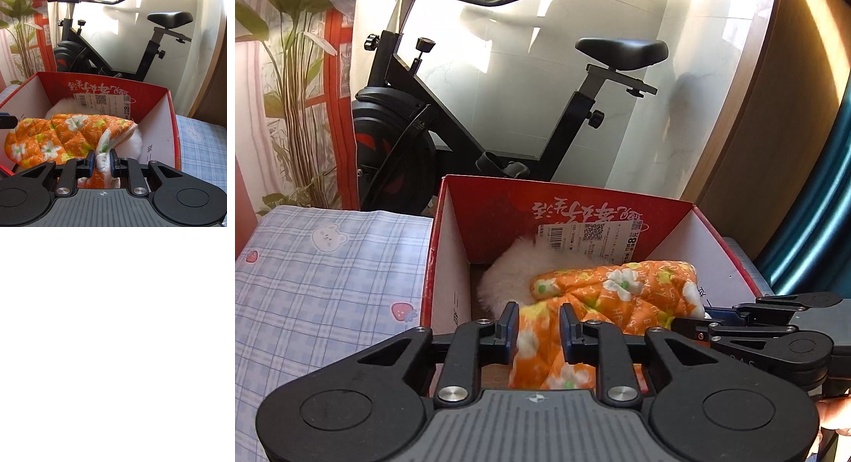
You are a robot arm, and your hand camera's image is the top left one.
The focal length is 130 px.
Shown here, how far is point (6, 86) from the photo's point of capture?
0.518 m

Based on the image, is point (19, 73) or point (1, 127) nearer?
point (1, 127)

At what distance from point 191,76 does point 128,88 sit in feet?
1.877

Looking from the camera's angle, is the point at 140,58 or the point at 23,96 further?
the point at 140,58

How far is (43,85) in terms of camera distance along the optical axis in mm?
290

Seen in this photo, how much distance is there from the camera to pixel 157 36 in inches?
22.36

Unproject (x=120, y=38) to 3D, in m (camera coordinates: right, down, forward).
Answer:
(0.070, -0.595, 0.903)

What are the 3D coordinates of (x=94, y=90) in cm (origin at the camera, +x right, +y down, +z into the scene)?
(-4.0, -4.8, 27.0)

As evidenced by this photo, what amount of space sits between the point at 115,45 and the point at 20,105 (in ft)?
3.061

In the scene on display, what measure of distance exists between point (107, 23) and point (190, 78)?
28.94 inches

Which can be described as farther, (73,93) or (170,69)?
(170,69)

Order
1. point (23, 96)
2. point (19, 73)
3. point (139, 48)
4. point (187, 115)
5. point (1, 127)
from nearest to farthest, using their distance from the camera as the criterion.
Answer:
1. point (1, 127)
2. point (23, 96)
3. point (187, 115)
4. point (19, 73)
5. point (139, 48)

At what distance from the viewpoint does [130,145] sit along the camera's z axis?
198 mm

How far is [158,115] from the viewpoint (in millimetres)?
229

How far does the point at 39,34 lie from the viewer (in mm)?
582

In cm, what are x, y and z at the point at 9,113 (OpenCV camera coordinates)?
(-20.5, -0.5, 19.9)

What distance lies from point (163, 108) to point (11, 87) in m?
0.624

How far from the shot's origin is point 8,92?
430 mm

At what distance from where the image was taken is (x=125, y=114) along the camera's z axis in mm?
290

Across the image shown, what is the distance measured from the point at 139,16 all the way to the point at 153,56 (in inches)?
16.02

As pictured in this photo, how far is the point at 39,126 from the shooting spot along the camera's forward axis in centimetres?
18.0

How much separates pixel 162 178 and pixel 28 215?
70mm

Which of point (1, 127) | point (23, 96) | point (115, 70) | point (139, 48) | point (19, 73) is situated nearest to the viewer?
point (1, 127)
